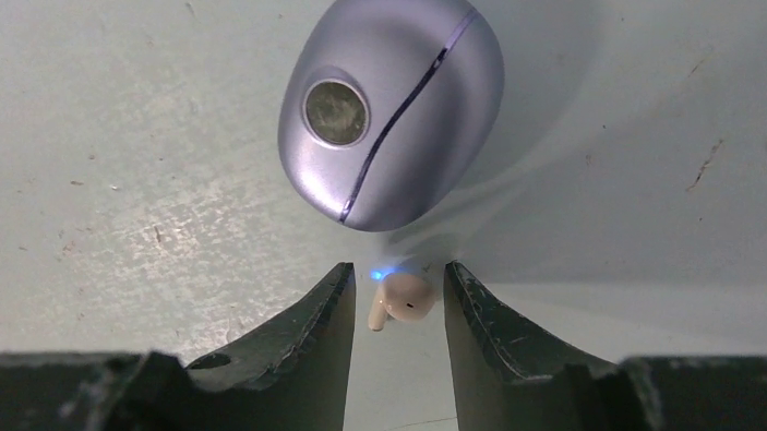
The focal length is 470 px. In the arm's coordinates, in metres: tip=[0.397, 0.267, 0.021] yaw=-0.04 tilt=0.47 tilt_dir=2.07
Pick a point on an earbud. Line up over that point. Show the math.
Earbud: pixel (405, 296)
Going straight down, the gripper lands at: (403, 261)
Offset right in the image ≈ 0.002 m
Offset up in the image ≈ -0.008 m
Image right, in the arm's axes = (cos(yaw), sin(yaw)) = (cos(-0.04), sin(-0.04)) = (0.999, -0.040)
Image up, in the arm's axes = (-sin(yaw), cos(yaw)) = (0.040, 0.999)
Move = offset right * image right + offset up * image up = 0.002 * (0.999, -0.040) + (-0.008) * (0.040, 0.999) = (0.002, -0.008) m
New position = tip + move = (0.397, 0.267) + (0.002, -0.008) = (0.399, 0.259) m
Length of the move = sqrt(0.002^2 + (-0.008)^2) = 0.008 m
Lined up before the move (within 0.02 m)? 0.008 < 0.02, so yes
